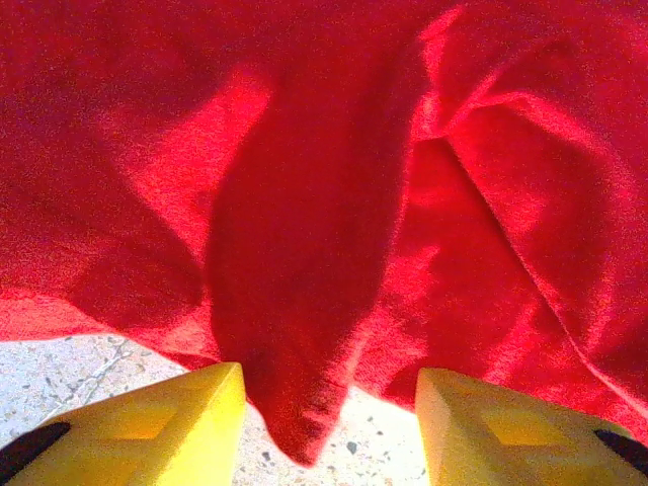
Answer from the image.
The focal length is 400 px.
### Tell me the distance from the viewpoint to the spot at 617,37. Give it in centimeters. Use a full sentence.
The spot at 617,37 sits 9.6 centimeters from the camera.

### The spot at 491,291 nearer to the lens than the spot at 462,435? (yes/no)
no

### Which one is more distant from the lens: the spot at 55,43 or the spot at 598,145? Use a full sentence.
Checking the spot at 55,43 against the spot at 598,145, the farther from the camera turns out to be the spot at 55,43.

### What's the depth to the spot at 521,74, in centimeters? Use a full sentence.
In camera coordinates, the spot at 521,74 has a depth of 8.8 centimeters.

### What's the distance from my viewpoint to the spot at 637,370, in centimeters? Use a full sentence.
Looking through the camera, the spot at 637,370 is about 9.4 centimeters away.

### Kindly provide the distance between the spot at 491,291 and the spot at 637,370. Give it in centimeters. Use a full sentence.
A string stretched from the spot at 491,291 to the spot at 637,370 would measure 3.7 centimeters.

